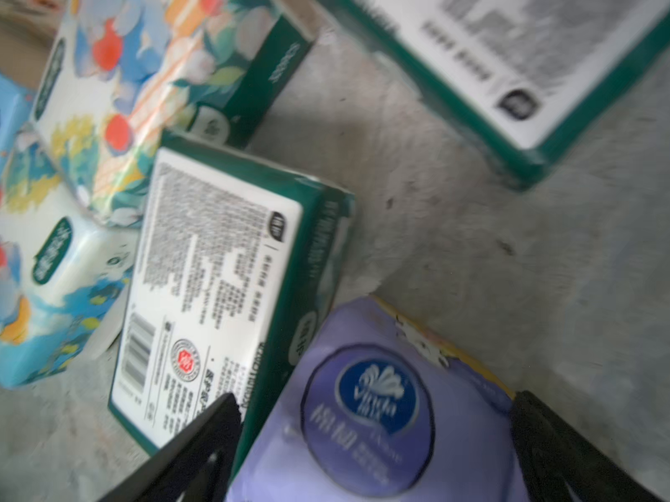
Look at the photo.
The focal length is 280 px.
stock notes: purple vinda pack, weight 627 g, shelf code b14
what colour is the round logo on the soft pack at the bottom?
dark blue
Camera distance of the point at (190,446)? I need it in cm. Roughly is fine. Tell me briefly.
Close to 8 centimetres.
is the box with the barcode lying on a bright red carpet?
no, it's lying on a plain grey surface.
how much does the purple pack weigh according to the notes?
627 g
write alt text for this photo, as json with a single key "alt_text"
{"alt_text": "a gripper over a purple vinda pack, with green and white boxes and floral-patterned packs on a grey surface"}
Which sits closer to the camera, the point at (148,143) or the purple pack near (373,413), in this frame? Tell me briefly.
The purple pack near (373,413) is closest.
